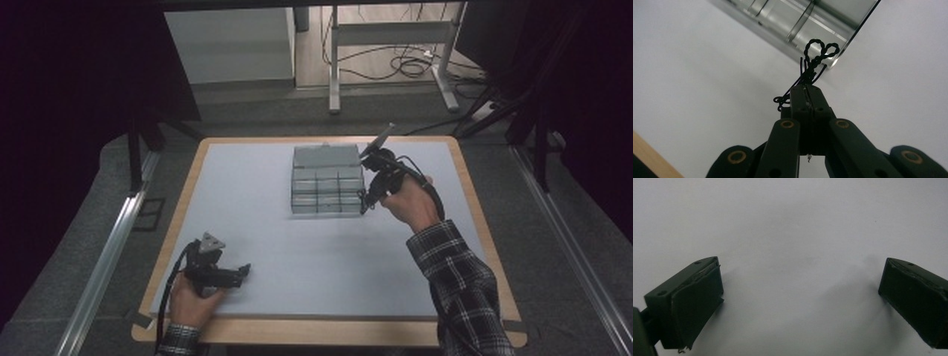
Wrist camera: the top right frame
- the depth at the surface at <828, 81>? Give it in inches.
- 8.1 in.
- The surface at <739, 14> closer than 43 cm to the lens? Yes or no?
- Yes
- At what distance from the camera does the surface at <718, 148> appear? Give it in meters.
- Approximately 0.228 m.
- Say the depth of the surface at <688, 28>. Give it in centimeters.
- The depth is 23.0 cm.
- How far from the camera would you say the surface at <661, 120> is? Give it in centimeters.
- I'd estimate 23.6 cm.
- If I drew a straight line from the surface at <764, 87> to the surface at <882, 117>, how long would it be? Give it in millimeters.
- 155 mm or so.
